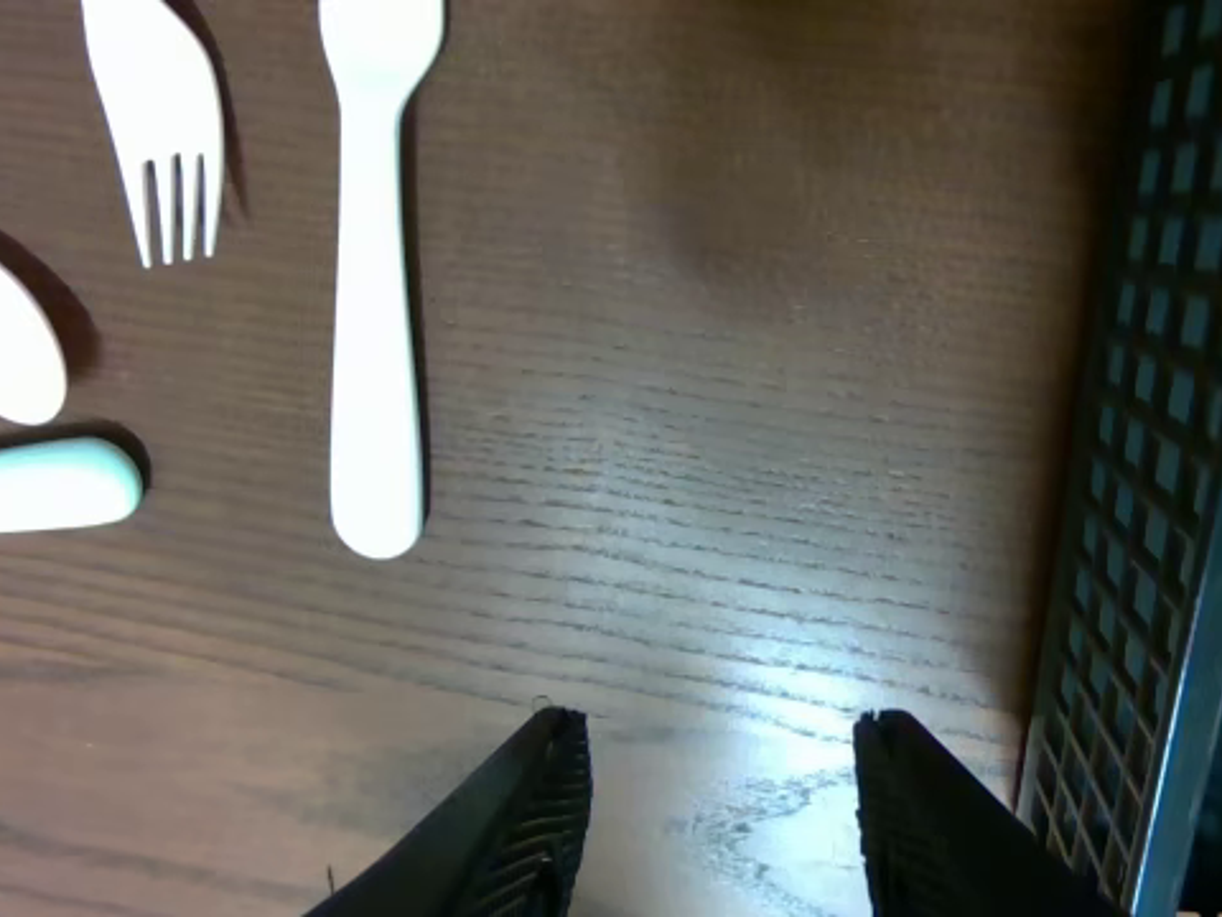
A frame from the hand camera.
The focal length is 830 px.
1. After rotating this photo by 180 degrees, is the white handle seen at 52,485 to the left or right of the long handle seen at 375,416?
right
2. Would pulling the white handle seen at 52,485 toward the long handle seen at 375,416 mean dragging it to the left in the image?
no
